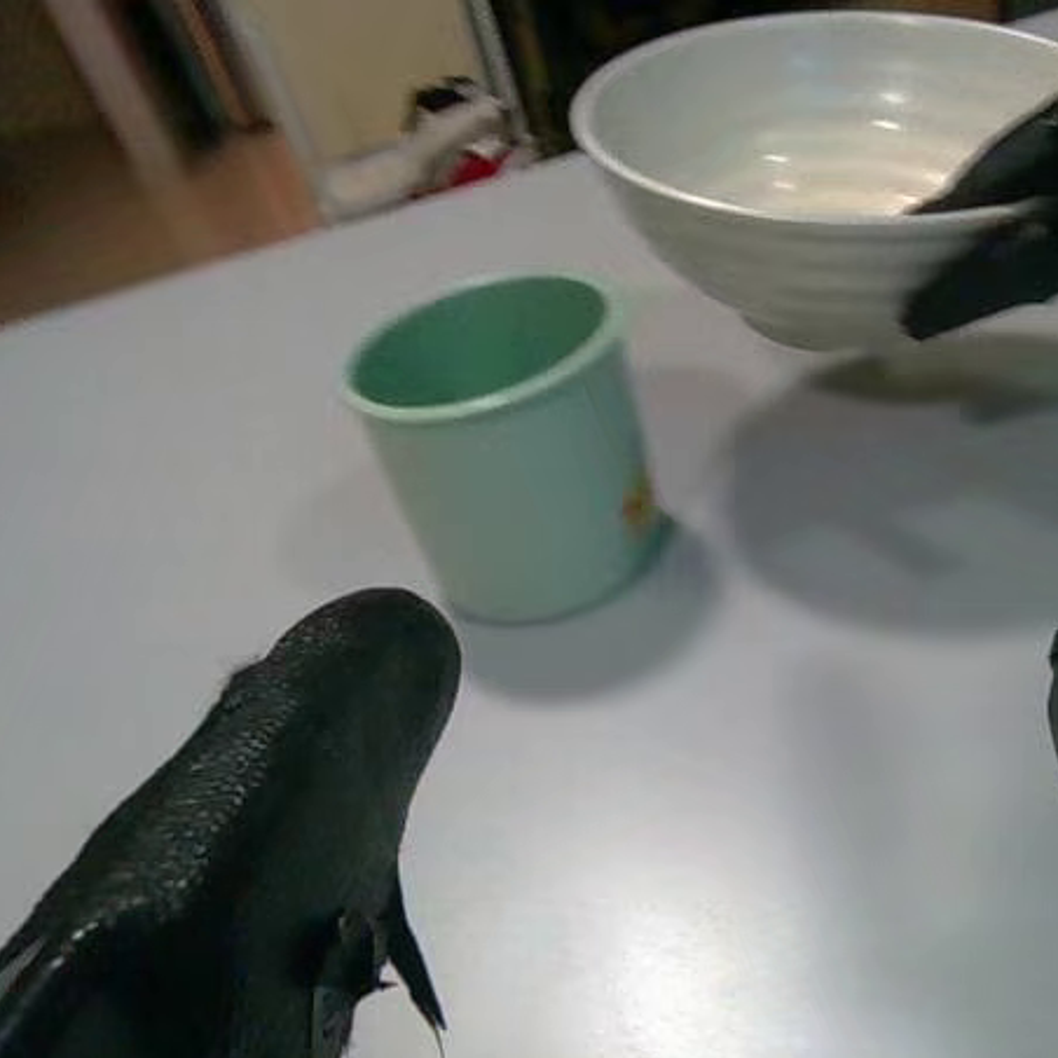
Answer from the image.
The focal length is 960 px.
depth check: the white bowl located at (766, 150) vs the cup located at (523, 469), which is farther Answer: the white bowl
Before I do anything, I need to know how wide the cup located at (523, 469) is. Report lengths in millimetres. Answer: Maybe 71 millimetres.
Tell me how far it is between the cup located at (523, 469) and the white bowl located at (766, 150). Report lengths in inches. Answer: Roughly 6 inches in a straight line.
